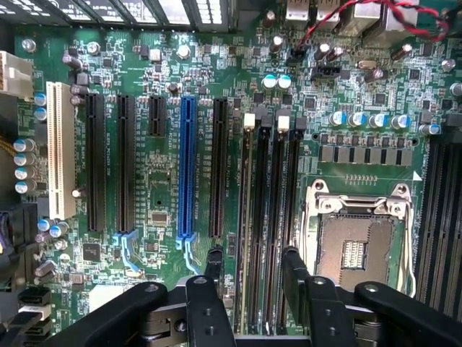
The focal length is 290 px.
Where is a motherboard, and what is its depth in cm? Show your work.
Pixel: (180, 144)
Edge pixels: (19, 170), (425, 170)
Apparent size = 425 − 19 = 406 px
Physical size ≈ 26.9 cm
Distance from the camera = focal length × physical size ÷ apparent size = 290 × 26.9 ÷ 406 = 19.2 cm
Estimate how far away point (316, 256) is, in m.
0.20
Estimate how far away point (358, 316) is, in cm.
9.5
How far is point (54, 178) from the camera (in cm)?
17.7
